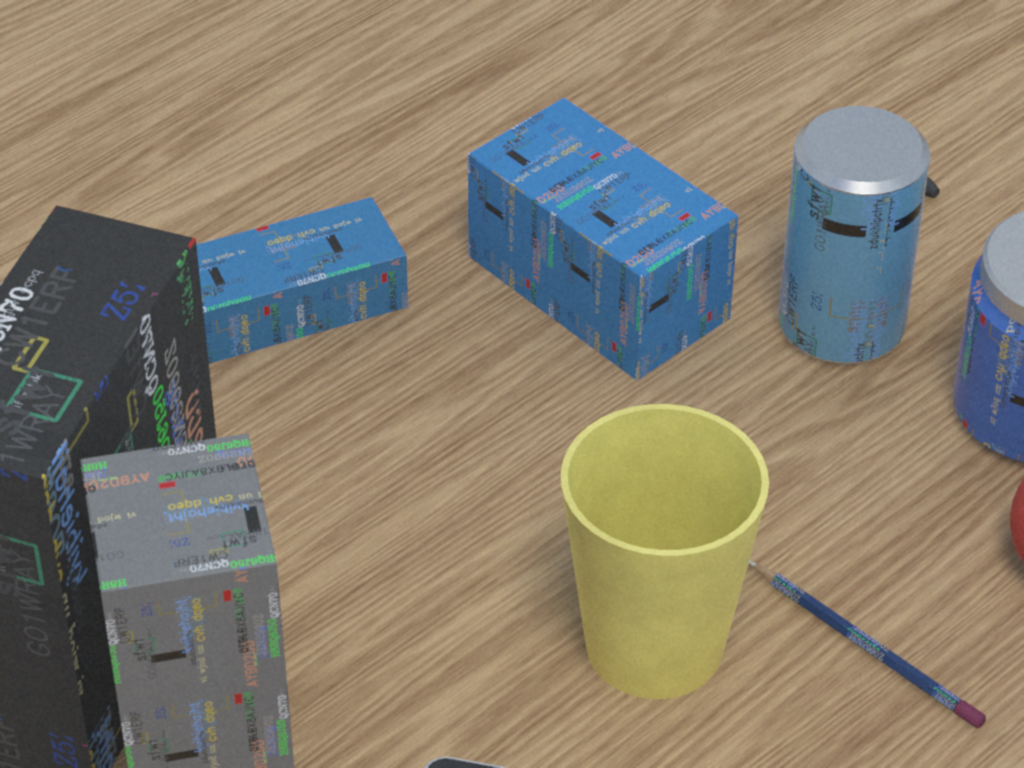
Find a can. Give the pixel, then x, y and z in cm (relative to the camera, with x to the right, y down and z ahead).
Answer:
(852, 233), at (16.6, -7.3, 135.3)

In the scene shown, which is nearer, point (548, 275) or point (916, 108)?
point (548, 275)

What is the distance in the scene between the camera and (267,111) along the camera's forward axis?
1.564 meters

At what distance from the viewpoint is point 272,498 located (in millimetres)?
1354

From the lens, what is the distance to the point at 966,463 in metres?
1.372

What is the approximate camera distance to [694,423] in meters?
1.240

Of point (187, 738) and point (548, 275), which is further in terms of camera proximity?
point (548, 275)

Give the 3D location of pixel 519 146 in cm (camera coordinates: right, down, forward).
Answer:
(0.4, -12.2, 143.0)

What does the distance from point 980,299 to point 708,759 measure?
0.265 meters

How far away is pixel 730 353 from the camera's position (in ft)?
4.680

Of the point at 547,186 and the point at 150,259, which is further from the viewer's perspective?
the point at 547,186

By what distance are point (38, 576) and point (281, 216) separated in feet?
1.361

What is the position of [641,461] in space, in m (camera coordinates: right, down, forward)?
(0.058, 0.035, 1.256)

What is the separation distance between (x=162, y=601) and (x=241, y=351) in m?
0.381

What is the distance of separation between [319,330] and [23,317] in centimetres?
30.6

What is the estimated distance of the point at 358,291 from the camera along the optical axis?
56.19 inches

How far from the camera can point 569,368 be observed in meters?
1.419

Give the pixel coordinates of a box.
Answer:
[601, 237]

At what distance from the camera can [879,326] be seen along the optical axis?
1402 millimetres
